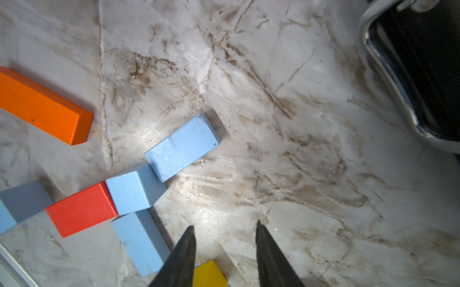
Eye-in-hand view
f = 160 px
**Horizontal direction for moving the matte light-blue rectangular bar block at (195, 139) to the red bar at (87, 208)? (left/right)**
Left

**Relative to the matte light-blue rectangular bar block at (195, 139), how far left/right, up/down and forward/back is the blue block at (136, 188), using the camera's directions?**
0.045 m left, then 0.036 m down, then 0.005 m back

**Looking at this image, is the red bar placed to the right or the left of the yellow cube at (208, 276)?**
Left

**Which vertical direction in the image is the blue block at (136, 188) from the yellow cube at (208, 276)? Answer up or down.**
Up

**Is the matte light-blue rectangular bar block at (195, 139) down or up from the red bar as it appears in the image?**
Up

